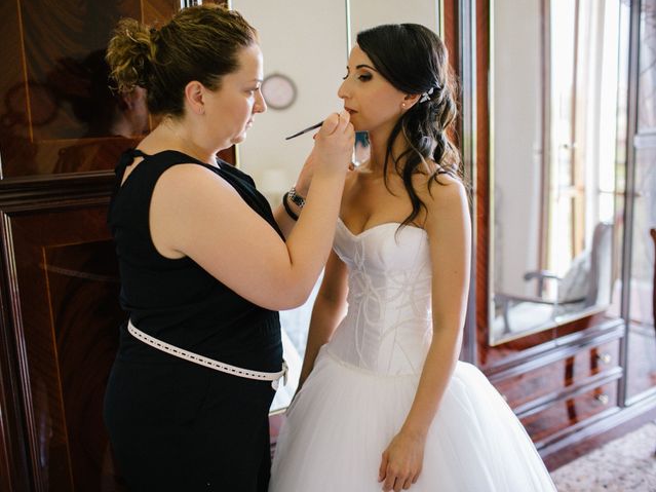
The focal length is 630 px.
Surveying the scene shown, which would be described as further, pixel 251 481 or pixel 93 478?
pixel 93 478

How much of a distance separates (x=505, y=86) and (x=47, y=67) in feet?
4.83

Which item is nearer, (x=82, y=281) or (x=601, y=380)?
(x=82, y=281)

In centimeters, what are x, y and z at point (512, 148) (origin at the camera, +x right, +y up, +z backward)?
(66, 35, -224)

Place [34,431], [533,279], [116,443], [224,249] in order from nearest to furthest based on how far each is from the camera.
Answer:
[224,249] < [116,443] < [34,431] < [533,279]

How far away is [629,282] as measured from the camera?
105 inches

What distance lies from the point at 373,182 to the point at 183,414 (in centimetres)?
66

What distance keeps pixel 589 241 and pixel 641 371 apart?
74 centimetres

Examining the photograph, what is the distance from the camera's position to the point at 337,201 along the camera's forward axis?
109 centimetres

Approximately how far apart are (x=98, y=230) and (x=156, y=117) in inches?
16.4

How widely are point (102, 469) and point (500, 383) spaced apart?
4.67 feet

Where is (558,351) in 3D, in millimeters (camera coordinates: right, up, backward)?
(908, -416, -2480)

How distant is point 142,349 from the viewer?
1153 mm

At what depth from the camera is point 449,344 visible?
1278 millimetres

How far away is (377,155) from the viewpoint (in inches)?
57.2

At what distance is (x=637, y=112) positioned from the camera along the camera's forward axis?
102 inches

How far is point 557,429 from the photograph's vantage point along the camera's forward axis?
2.54m

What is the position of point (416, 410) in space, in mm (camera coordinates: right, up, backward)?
(175, -326, -1252)

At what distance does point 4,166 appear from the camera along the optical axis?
134 centimetres

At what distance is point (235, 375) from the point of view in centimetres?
116

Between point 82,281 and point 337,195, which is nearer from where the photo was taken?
point 337,195

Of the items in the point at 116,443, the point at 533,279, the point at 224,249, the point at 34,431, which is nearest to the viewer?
the point at 224,249

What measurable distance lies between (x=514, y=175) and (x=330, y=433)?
1317 mm
